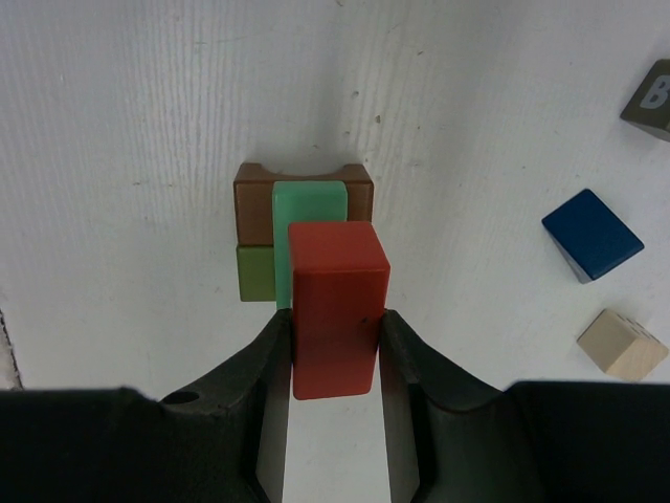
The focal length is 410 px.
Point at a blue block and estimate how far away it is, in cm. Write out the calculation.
Pixel: (589, 235)
Edge pixels: (570, 200), (614, 267)
Span in the image = √((614 − 570)² + (267 − 200)²) = 80 px
Real span ≈ 4.1 cm
Distance = focal length × real span ÷ span in the image = 410 × 4.1 ÷ 80 = 21.0 cm
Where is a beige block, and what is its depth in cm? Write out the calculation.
Pixel: (618, 343)
Edge pixels: (602, 370), (640, 326)
Span in the image = √((640 − 602)² + (370 − 326)²) = 58 px
Real span ≈ 3.6 cm
Distance = focal length × real span ÷ span in the image = 410 × 3.6 ÷ 58 = 25.4 cm
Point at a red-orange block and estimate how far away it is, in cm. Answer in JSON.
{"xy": [340, 266], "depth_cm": 12.3}
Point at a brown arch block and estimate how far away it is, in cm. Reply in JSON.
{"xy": [252, 186], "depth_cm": 17.0}
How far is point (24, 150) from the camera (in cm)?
18.1
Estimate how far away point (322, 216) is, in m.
0.16
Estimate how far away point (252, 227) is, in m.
0.18
